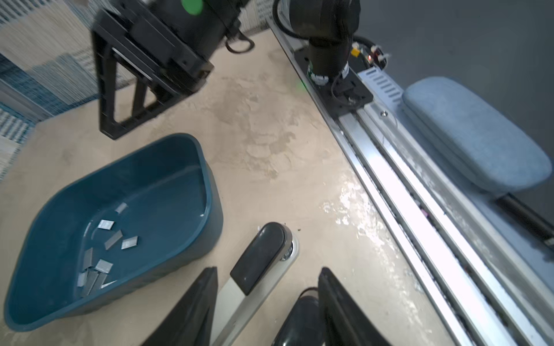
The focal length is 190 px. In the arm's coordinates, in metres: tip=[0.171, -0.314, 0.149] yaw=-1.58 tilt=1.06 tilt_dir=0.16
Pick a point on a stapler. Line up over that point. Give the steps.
Stapler: pixel (260, 254)
Where the gripper would land: (301, 290)
Offset right in the image ≈ -0.027 m
Offset up in the image ≈ 0.025 m
Image right, in the arm's axes = (cos(yaw), sin(yaw)) = (cos(-1.58), sin(-1.58)) = (-0.009, -1.000)
Image up, in the arm's axes = (-sin(yaw), cos(yaw)) = (1.000, -0.009)
Move = offset right · image right + offset up · image up = -0.027 · (-0.009, -1.000) + 0.025 · (1.000, -0.009) = (0.025, 0.027) m
Goal = tip + move = (0.171, -0.314) + (0.025, 0.027) = (0.196, -0.287) m
Length of the move = √(0.025² + 0.027²) = 0.037 m
Lined up already (within 0.02 m)? 0.037 ≥ 0.02, so no
